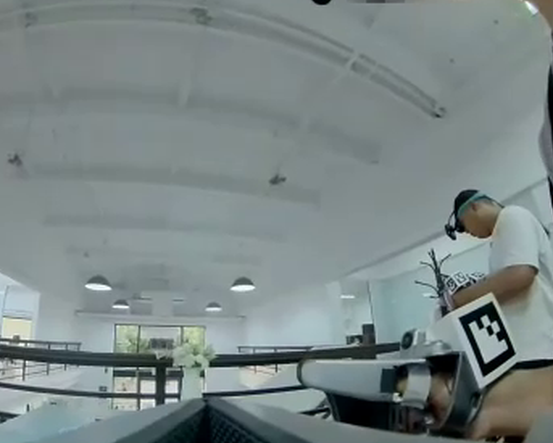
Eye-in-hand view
For this image, determine the depth of the spot at column 105, row 337. Use metres.
4.92
please estimate depth for the spot at column 94, row 242
Use metres.
4.58
From the camera, how far is the spot at column 42, row 139 (metres)?
2.38
How far is the spot at column 133, row 186 from where the picture was taken (metres)?
3.68
What's the range from the camera to the spot at column 179, row 322 (metres)?
5.89
What depth does the camera see the spot at column 65, row 198 at (metres)?
3.47
